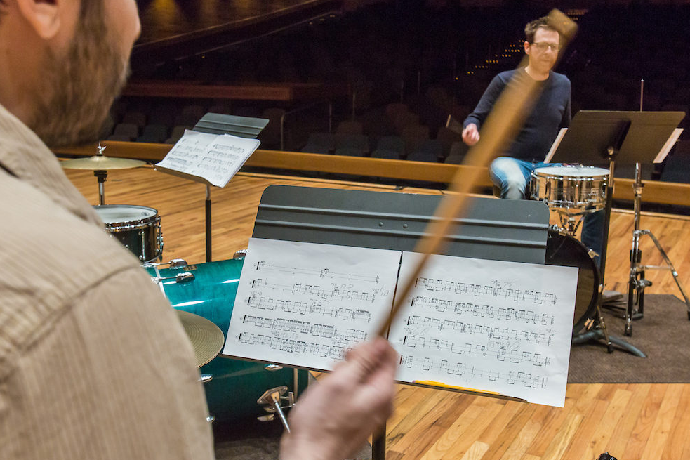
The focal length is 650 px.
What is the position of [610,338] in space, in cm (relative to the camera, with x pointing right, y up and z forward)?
(122, -50, 303)

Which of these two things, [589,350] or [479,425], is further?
[589,350]

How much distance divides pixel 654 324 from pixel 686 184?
113 inches

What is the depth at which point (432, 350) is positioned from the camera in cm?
125

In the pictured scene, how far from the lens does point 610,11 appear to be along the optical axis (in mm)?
8336

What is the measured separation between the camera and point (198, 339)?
62.8 inches

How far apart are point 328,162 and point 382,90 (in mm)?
1637

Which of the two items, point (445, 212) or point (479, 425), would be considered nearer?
point (445, 212)

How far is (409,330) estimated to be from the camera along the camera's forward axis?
1279mm

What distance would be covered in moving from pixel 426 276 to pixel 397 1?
348 inches

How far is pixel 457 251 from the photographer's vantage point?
129 centimetres

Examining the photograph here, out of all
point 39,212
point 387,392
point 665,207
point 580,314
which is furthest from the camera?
point 665,207

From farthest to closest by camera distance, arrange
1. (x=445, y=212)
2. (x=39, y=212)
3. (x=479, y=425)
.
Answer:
(x=479, y=425)
(x=445, y=212)
(x=39, y=212)

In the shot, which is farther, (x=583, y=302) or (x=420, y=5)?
(x=420, y=5)

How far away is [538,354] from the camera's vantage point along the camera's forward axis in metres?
1.21

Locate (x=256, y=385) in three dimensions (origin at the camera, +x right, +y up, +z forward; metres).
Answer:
(-0.30, -0.52, 2.19)

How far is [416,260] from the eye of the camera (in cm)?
128

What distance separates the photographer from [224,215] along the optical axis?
17.4 feet

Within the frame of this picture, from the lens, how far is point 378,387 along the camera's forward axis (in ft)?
2.01

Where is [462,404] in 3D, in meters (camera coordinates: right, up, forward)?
(0.45, -0.67, 2.53)

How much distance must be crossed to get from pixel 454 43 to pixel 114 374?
8880 mm

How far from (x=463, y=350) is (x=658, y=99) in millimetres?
6383

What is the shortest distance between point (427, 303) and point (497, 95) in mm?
2588
